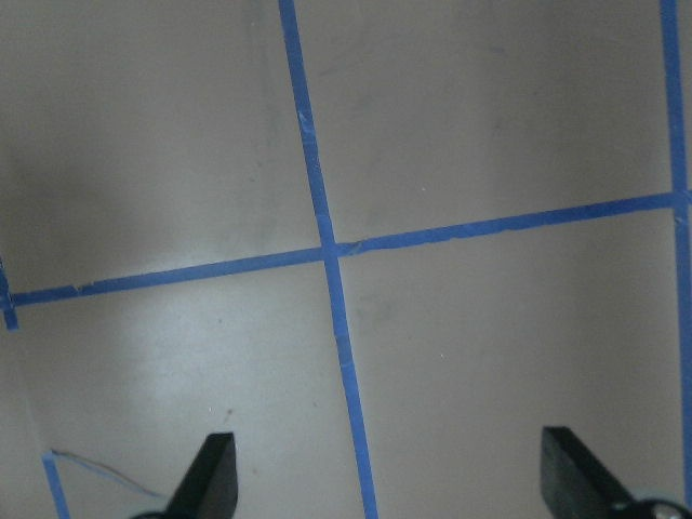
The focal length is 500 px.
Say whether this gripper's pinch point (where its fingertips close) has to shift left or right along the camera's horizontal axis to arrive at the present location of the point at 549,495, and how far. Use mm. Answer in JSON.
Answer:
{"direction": "right", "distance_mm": 44}

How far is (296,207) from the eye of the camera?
0.351m

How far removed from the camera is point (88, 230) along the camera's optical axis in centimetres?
36.2

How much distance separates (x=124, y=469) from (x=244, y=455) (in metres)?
0.098

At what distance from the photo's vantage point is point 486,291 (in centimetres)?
35.4

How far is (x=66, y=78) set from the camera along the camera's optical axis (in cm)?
34.5

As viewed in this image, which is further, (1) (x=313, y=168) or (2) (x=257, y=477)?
(2) (x=257, y=477)

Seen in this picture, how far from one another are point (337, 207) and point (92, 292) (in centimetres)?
19.2

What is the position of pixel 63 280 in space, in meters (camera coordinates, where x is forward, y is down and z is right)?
(0.370, 0.016, -0.210)

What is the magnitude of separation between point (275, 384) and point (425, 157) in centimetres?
19.7

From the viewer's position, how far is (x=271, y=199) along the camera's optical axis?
0.351 m

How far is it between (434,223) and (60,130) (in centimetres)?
26.9

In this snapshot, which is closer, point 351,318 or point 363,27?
point 363,27

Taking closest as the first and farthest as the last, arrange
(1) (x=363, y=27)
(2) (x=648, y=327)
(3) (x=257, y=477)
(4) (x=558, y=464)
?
(4) (x=558, y=464) < (1) (x=363, y=27) < (2) (x=648, y=327) < (3) (x=257, y=477)

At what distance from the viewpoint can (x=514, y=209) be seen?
0.343m

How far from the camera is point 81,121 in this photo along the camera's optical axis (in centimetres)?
34.9

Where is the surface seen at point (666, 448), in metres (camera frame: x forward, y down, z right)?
(0.367, 0.139, 0.234)

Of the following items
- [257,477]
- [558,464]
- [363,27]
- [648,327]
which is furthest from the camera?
[257,477]

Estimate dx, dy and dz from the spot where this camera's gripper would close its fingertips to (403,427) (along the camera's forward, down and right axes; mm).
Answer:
(215, 68, 30)

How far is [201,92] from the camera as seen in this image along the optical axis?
341 mm

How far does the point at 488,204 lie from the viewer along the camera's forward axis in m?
0.344

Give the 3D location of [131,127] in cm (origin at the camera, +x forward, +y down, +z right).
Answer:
(34.8, -9.2, -15.0)

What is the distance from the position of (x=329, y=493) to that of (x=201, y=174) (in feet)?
0.846

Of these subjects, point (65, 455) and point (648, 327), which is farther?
point (65, 455)

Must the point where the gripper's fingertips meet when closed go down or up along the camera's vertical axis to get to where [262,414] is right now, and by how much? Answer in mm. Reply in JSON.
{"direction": "down", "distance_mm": 59}

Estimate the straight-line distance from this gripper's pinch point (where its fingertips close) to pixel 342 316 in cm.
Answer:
20.4

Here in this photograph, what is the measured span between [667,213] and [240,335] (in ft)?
1.013
